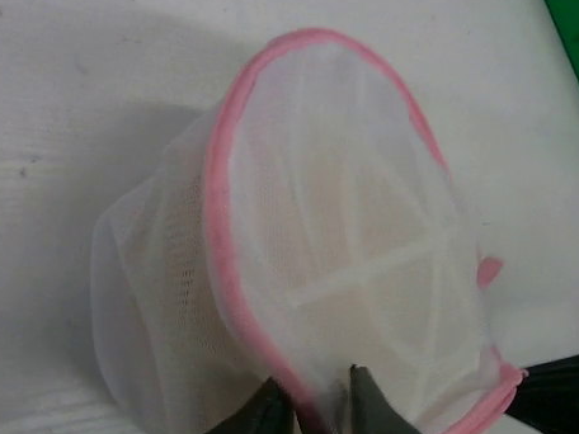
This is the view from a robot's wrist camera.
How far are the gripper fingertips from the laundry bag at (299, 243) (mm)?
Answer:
54 mm
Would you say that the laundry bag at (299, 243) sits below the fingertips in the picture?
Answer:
no
